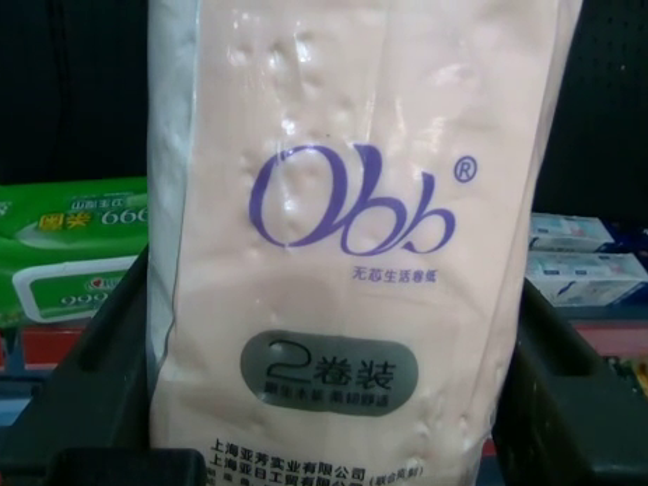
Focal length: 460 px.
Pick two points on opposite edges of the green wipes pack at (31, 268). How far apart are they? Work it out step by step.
Physical size ≈ 9.9 cm
Edge pixels: (27, 186), (35, 321)
Size in pixels = √((35 − 27)² + (321 − 186)²) = 135 px
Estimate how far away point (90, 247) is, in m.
0.304
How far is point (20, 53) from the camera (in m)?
0.500
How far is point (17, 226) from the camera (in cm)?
29.6
